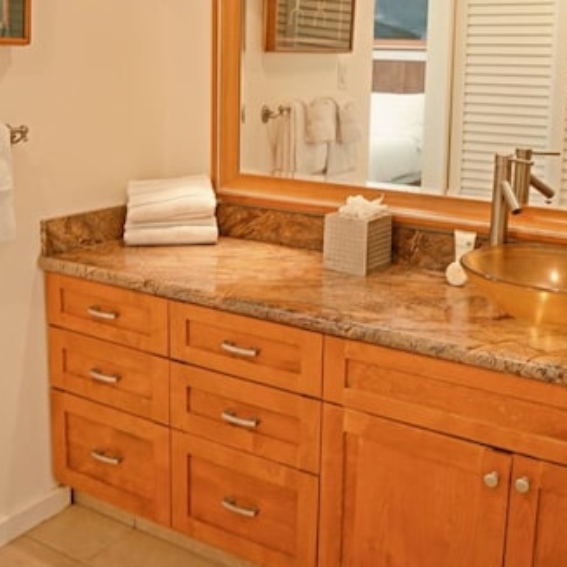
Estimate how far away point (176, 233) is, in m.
2.537
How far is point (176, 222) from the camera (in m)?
2.539
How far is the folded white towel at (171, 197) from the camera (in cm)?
255.3
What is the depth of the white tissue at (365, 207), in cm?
227.7
